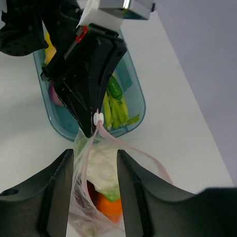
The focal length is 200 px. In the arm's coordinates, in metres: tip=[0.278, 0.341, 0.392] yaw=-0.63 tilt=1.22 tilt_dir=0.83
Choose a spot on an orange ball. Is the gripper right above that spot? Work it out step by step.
Orange ball: at (108, 207)
Spot straight below the gripper: (53, 183)
Gap right in the picture ≈ 0.083 m
Gap up in the picture ≈ -0.050 m
Picture right, in the arm's axes = (cos(yaw), sin(yaw)) = (cos(-0.63), sin(-0.63)) = (0.808, -0.589)
Picture up, in the arm's axes = (-sin(yaw), cos(yaw)) = (0.589, 0.808)
Move = gap right × picture right + gap up × picture up = 0.083 × (0.808, -0.589) + (-0.050) × (0.589, 0.808) = (0.038, -0.089) m
Goal = tip + move = (0.278, 0.341) + (0.038, -0.089) = (0.316, 0.252) m
Length of the move = √(0.038² + (-0.089)²) = 0.097 m
Lined up (within 0.02 m)? 0.097 ≥ 0.02, so no
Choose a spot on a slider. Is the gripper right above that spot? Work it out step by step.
Slider: at (98, 119)
Spot straight below the gripper: (53, 183)
Gap right in the picture ≈ 0.030 m
Gap up in the picture ≈ 0.062 m
Picture right, in the arm's axes = (cos(yaw), sin(yaw)) = (cos(-0.63), sin(-0.63)) = (0.808, -0.589)
Picture up, in the arm's axes = (-sin(yaw), cos(yaw)) = (0.589, 0.808)
Move = gap right × picture right + gap up × picture up = 0.030 × (0.808, -0.589) + 0.062 × (0.589, 0.808) = (0.061, 0.032) m
Goal = tip + move = (0.278, 0.341) + (0.061, 0.032) = (0.339, 0.373) m
Length of the move = √(0.061² + 0.032²) = 0.069 m
Lined up (within 0.02 m)? 0.069 ≥ 0.02, so no
